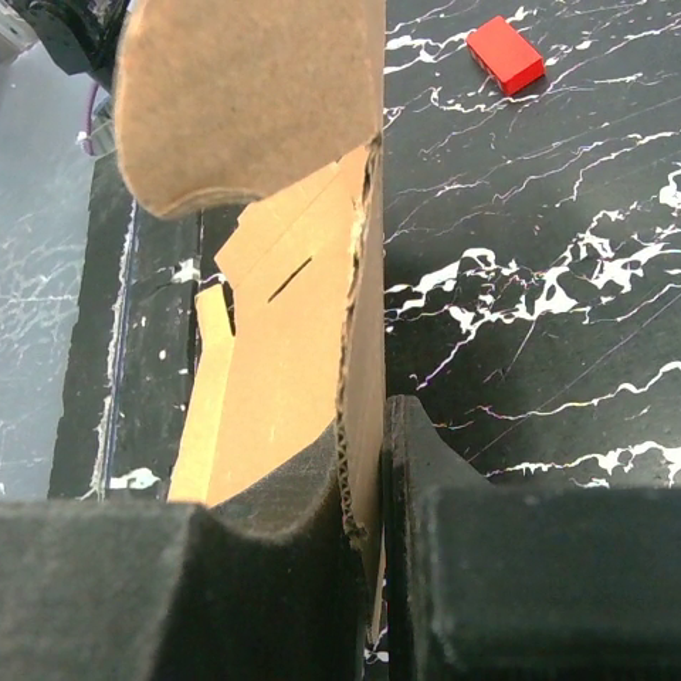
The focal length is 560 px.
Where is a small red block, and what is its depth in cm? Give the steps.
Location: (500, 48)
Edge pixels: (487, 70), (525, 40)
Size in the image = √((525 − 487)² + (70 − 40)²) = 48 px
Physical size ≈ 3.1 cm
Depth = focal length × physical size / size in the image = 560 × 3.1 / 48 = 36.2 cm
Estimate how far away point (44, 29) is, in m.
0.427
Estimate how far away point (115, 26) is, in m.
0.460
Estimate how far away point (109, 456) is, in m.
0.381
